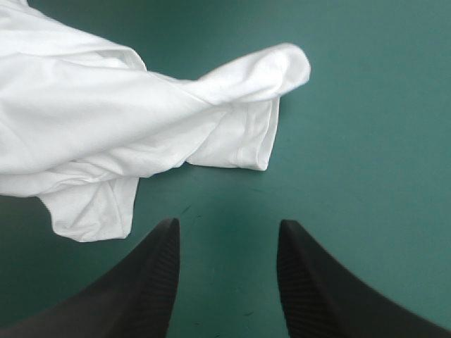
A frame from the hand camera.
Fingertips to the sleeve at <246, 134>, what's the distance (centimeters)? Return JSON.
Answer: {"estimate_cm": 20}
